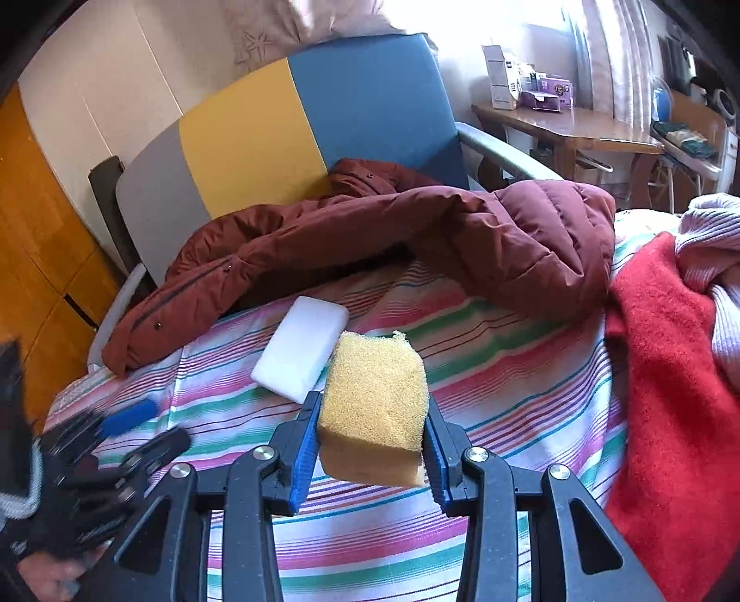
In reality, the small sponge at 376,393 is 4 cm wide.
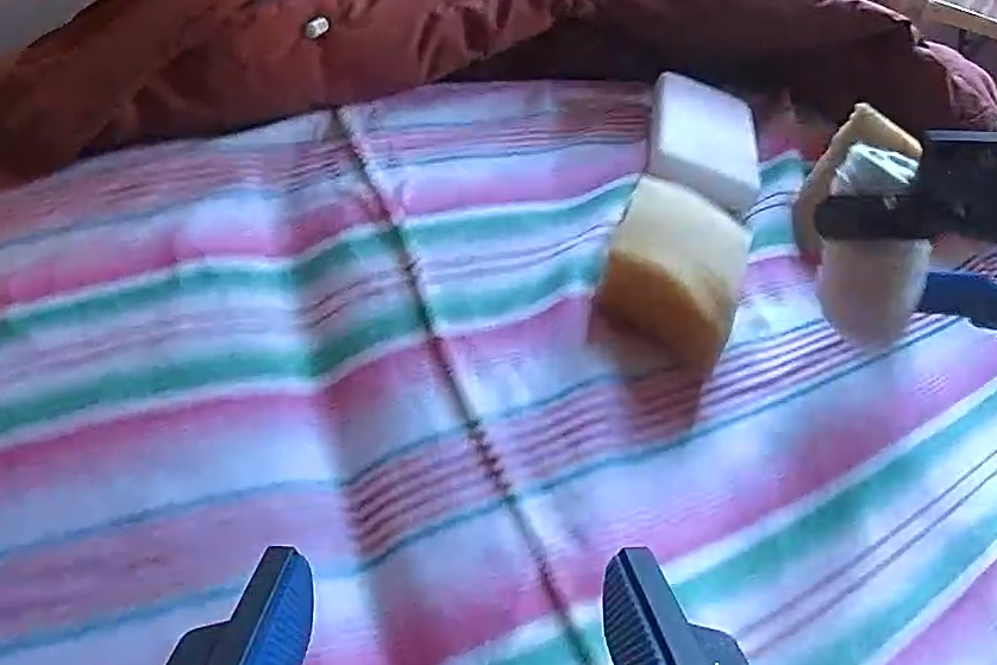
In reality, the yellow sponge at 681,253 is 5 cm wide.
